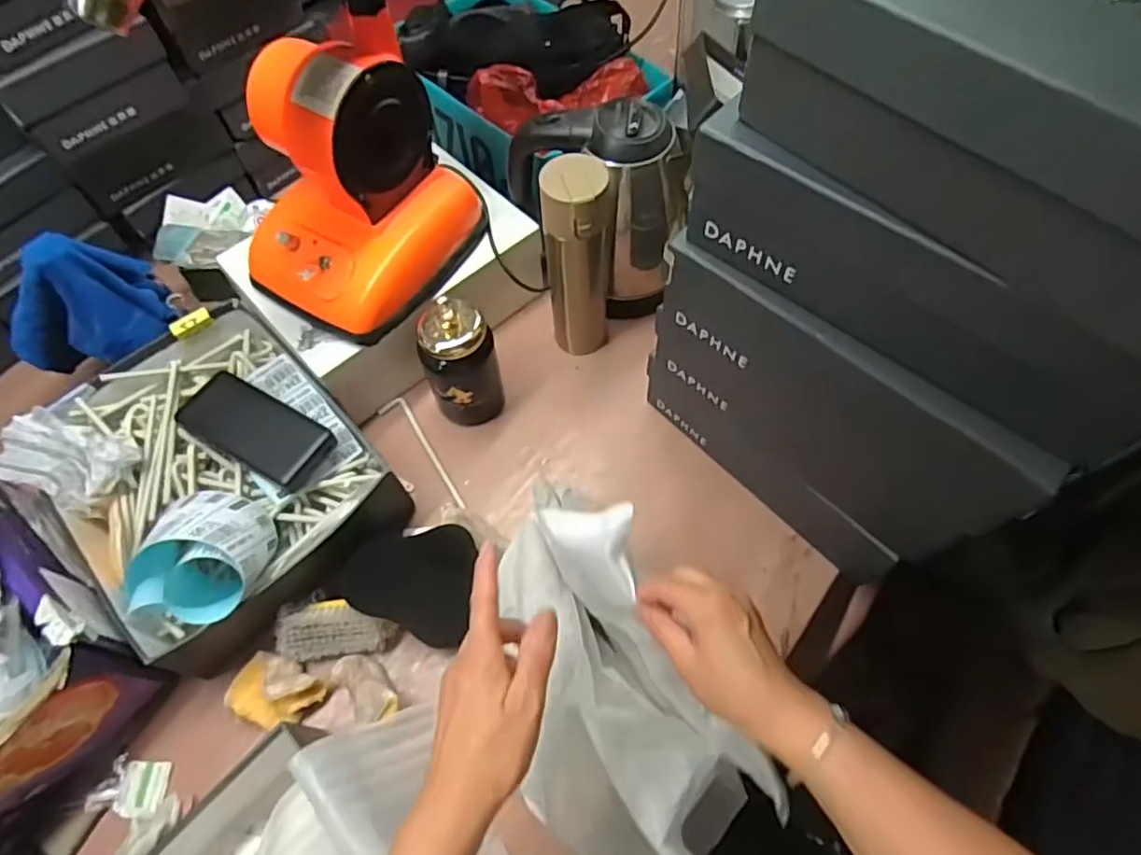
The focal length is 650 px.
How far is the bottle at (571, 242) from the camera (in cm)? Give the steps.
Edges: (574, 154), (587, 354)
Actual size ≈ 21.4 cm
Apparent size = √((587 − 574)² + (354 − 154)²) = 200 px
Depth = focal length × actual size ÷ apparent size = 650 × 21.4 ÷ 200 = 69.5 cm
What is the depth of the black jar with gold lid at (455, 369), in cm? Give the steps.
Edges: (445, 296), (471, 426)
Actual size ≈ 14.1 cm
Apparent size = √((471 − 445)² + (426 − 296)²) = 133 px
Depth = focal length × actual size ÷ apparent size = 650 × 14.1 ÷ 133 = 68.9 cm
